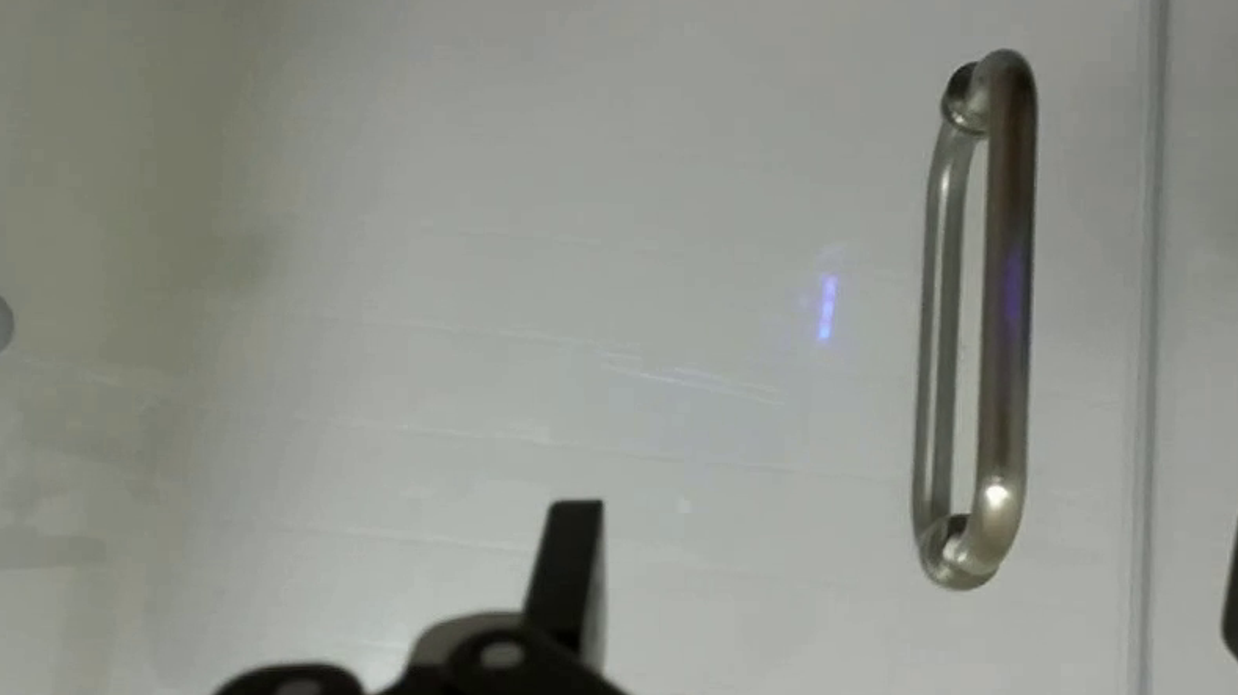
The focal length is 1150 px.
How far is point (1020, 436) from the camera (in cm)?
43.6
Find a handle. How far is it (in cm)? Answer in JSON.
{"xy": [1009, 305], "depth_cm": 44.2}
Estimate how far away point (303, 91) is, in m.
1.17
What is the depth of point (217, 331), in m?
1.15
